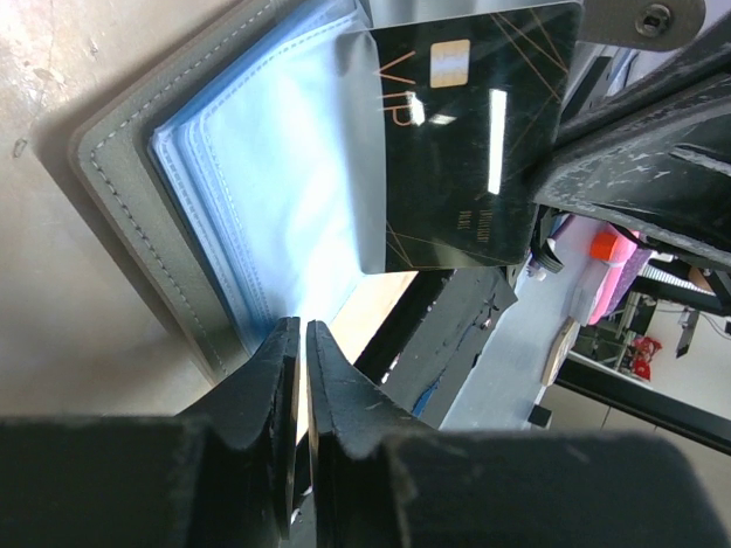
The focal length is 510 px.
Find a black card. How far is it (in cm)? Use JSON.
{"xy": [474, 71], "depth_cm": 12.8}
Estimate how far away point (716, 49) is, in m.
0.132
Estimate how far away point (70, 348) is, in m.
0.104
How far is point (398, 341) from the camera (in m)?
0.255
